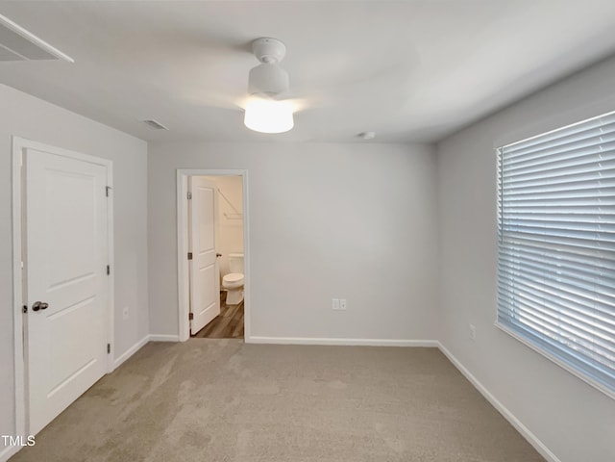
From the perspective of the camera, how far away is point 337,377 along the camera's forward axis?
2.58 metres

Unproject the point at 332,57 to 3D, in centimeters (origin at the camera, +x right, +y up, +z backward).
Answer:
(13, 90, -141)

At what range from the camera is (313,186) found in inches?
127

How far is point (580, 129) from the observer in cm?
152

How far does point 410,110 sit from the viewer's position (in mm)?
2164

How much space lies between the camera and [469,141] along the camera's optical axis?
2551 millimetres

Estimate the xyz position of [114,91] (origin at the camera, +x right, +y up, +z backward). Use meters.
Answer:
(-1.30, 0.94, -1.83)

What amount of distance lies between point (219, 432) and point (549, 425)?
7.08ft

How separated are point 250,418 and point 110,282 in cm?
185

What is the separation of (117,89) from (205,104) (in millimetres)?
542

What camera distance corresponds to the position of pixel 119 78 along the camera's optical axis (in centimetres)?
164

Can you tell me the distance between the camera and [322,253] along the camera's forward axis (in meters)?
3.26

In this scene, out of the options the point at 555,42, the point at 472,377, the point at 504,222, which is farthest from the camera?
the point at 472,377

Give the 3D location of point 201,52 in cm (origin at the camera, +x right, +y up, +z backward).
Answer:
(-53, 89, -136)

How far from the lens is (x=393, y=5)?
3.47 ft

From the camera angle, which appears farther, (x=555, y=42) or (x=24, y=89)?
(x=24, y=89)

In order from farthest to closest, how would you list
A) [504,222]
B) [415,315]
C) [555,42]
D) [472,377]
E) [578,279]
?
[415,315] → [472,377] → [504,222] → [578,279] → [555,42]

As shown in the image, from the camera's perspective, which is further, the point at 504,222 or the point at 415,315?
the point at 415,315

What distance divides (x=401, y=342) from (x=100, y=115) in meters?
3.79

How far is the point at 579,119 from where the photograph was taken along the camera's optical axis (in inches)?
58.9

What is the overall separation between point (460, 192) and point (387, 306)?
1499mm

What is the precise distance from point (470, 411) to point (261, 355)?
1.98 m

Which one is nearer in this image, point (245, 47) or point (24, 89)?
point (245, 47)
